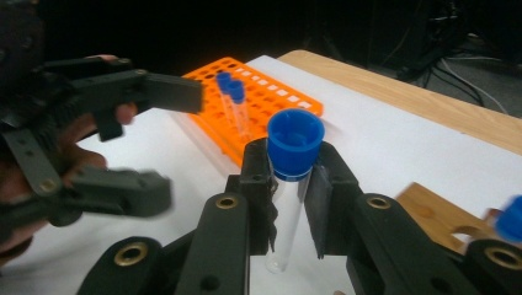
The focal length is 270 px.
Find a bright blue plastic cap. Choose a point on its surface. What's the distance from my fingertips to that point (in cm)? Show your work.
Where the fingertips would meet: pixel (281, 162), depth ≈ 11.2 cm
Bright blue plastic cap: pixel (296, 128), depth ≈ 7.2 cm
Forward = object depth - fingertip depth = 7.2 - 11.2 = -4.0 cm
Right of the fingertips ≈ 0.1 cm
Down from the fingertips ≈ -1.2 cm
Total distance = sqrt(forward^2 + right^2 + down^2) = sqrt((-4.0)^2 + 0.1^2 + (-1.2)^2) = 4.2 cm
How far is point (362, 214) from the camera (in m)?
0.063
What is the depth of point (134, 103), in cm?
18.9
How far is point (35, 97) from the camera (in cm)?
14.7
